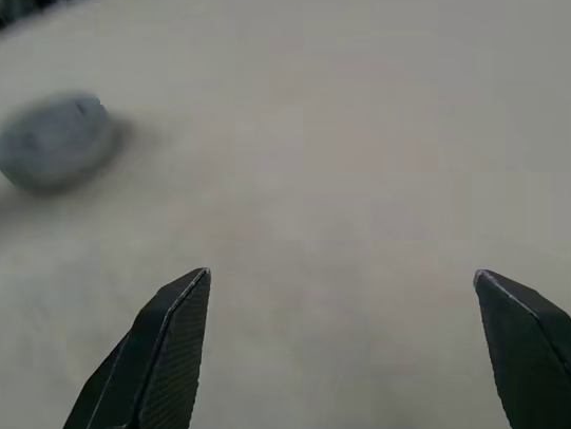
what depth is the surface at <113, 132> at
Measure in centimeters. About 37.1 centimeters.
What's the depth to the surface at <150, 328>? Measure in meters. The surface at <150, 328> sits about 0.076 meters away.
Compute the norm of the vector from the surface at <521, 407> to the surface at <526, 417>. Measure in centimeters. I'd say 0.2 centimeters.
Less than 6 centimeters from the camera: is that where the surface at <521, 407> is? No.
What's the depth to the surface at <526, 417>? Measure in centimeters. Close to 7.5 centimeters.
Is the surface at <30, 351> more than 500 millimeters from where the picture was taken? No.
